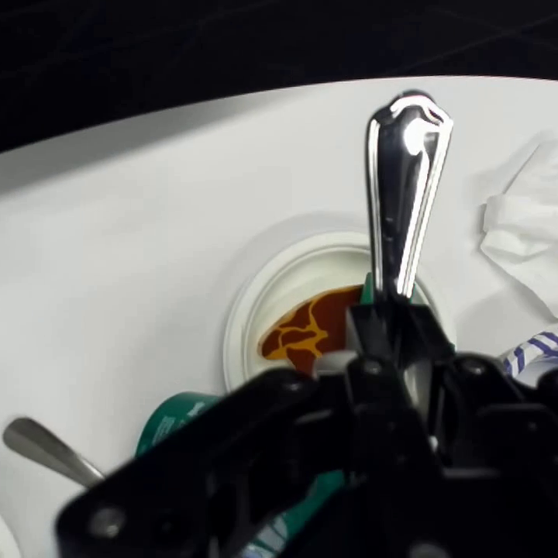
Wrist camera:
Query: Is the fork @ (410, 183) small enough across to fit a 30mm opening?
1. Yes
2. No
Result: 1
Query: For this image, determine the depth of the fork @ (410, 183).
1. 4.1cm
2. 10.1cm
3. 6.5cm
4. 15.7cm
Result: 4
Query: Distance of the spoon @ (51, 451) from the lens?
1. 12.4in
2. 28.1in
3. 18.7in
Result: 1
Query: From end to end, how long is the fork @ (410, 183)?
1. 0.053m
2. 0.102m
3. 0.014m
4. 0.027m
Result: 1
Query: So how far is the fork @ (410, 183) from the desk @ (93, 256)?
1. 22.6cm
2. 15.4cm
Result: 1
